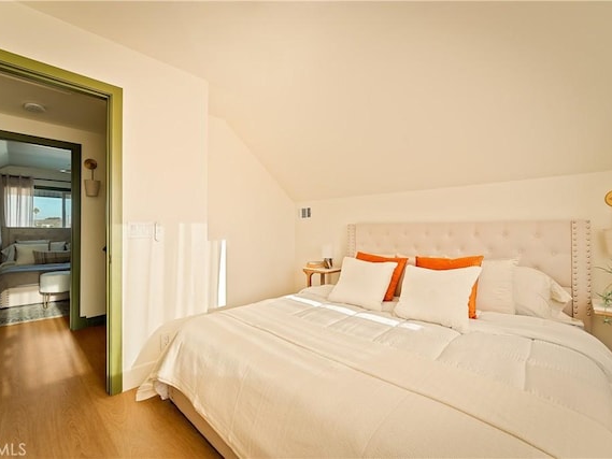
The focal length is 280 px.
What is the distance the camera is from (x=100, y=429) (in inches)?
63.6

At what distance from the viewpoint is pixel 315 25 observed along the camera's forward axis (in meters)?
1.82

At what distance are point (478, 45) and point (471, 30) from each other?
0.38ft

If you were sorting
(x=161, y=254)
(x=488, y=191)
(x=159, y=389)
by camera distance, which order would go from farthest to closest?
(x=488, y=191), (x=161, y=254), (x=159, y=389)

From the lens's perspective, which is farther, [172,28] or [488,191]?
[488,191]

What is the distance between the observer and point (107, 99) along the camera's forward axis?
6.61 ft

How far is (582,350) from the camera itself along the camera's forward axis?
4.85 ft

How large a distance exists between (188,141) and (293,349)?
6.34 feet

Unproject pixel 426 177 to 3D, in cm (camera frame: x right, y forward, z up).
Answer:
(118, 285, 51)

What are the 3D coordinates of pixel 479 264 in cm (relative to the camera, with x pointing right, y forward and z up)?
(132, 222, -27)

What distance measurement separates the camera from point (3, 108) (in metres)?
2.70

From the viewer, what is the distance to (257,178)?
3672 millimetres

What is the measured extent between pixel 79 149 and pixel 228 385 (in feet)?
12.0

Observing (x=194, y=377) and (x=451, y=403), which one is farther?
(x=194, y=377)

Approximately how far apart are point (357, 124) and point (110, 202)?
2.15m

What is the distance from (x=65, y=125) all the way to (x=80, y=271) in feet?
5.77

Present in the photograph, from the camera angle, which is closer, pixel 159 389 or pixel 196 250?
pixel 159 389

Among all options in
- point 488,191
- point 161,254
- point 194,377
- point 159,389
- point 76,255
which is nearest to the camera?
point 194,377

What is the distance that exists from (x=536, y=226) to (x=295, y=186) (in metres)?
2.56

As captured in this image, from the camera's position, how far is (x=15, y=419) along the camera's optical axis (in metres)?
1.67

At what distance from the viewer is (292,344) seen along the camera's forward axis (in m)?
1.47

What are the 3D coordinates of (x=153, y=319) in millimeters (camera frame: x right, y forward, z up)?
(-1217, 2180, -714)

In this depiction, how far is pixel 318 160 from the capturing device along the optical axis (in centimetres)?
324
